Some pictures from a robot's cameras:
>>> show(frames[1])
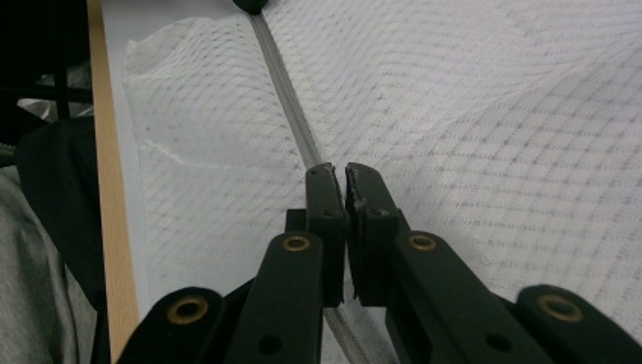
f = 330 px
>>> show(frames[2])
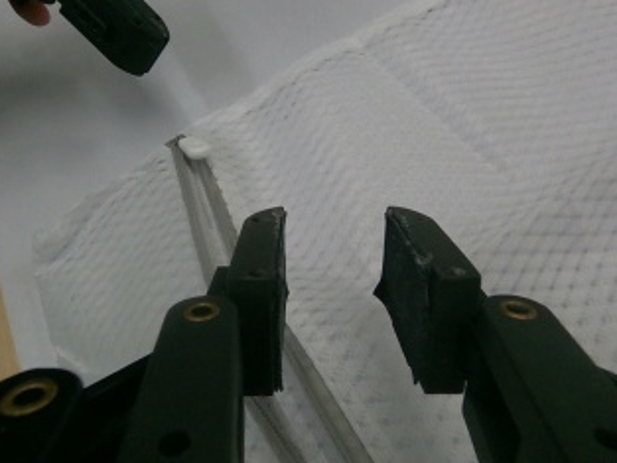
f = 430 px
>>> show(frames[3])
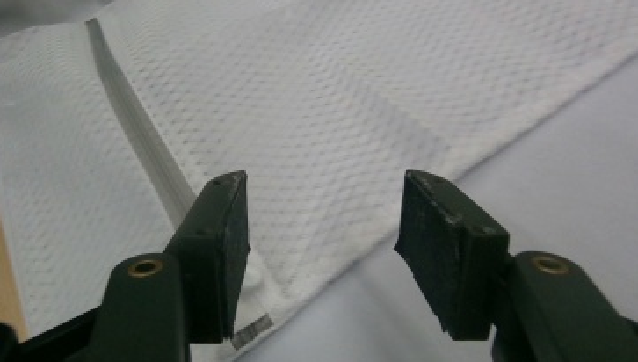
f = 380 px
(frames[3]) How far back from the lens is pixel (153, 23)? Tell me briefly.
Somewhere near 27.2 centimetres.

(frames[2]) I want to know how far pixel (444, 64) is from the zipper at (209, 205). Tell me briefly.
It's about 12.9 centimetres.

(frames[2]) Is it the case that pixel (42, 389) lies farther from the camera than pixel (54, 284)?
No.

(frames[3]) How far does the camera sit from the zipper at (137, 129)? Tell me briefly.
Approximately 21.1 centimetres.

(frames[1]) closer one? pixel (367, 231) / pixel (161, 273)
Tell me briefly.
I'd say pixel (367, 231).

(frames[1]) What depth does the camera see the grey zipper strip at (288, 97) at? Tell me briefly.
Maybe 16.3 centimetres.

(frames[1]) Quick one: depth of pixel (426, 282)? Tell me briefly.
6.1 centimetres or so.

